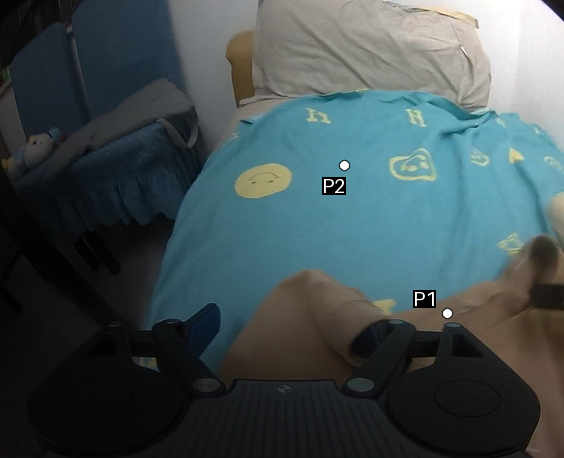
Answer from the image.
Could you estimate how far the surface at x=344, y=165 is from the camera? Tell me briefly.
The surface at x=344, y=165 sits 24.8 centimeters from the camera.

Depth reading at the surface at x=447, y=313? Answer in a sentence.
Along the camera's viewing axis, the surface at x=447, y=313 is 13.2 centimeters out.

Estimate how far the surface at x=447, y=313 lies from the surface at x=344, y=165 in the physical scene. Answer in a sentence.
The direct distance between the surface at x=344, y=165 and the surface at x=447, y=313 works out to 17.1 centimeters.

